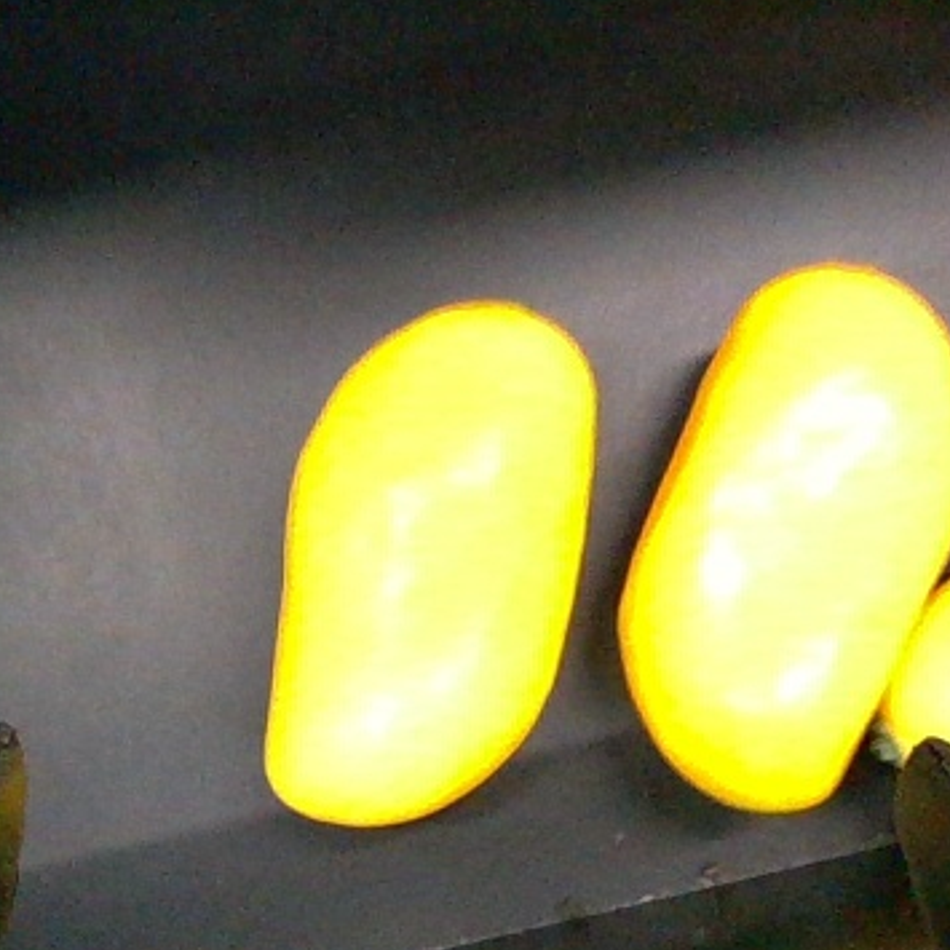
For the TCP to aim directly at the tray lip, the required in-plane correction is 3cm right and 9cm down.
The tray lip lies ahead of the gripper tips, along the gripper axis, by 6cm.
Ignoring sideways offset, the mango is ahead of the fingertips along the gripper's axis by 8cm.
